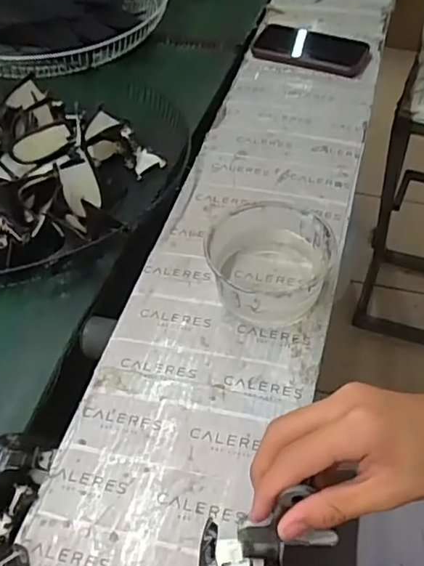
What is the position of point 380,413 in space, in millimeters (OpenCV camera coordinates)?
(89, 69, 288)

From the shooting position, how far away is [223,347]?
51.1 centimetres

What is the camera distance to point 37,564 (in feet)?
1.328

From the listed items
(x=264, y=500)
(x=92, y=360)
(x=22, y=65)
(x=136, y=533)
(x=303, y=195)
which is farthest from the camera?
(x=22, y=65)

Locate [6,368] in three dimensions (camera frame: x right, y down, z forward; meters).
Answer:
(-0.194, 0.082, 0.543)

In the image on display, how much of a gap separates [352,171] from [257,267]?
20.1 centimetres

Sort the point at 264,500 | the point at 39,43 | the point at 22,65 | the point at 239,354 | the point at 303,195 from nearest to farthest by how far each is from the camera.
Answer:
1. the point at 264,500
2. the point at 239,354
3. the point at 303,195
4. the point at 22,65
5. the point at 39,43

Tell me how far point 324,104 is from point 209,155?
0.591ft

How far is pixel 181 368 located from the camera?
50.1cm

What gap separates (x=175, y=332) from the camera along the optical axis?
1.735ft

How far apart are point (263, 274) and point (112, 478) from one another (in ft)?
0.760

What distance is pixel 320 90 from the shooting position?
763 millimetres

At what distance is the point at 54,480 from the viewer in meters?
0.446

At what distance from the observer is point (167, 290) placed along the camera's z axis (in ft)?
1.836

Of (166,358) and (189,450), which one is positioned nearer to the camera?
(189,450)

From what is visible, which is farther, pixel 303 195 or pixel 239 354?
pixel 303 195

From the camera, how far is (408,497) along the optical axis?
0.295m

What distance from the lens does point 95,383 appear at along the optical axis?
50.3 centimetres

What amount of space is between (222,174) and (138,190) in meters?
0.114

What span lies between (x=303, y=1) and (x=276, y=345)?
67.4 centimetres

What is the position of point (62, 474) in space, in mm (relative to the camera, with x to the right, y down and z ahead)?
(-119, 153, 449)

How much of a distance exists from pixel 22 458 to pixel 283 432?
25.7 cm

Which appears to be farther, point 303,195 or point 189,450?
point 303,195
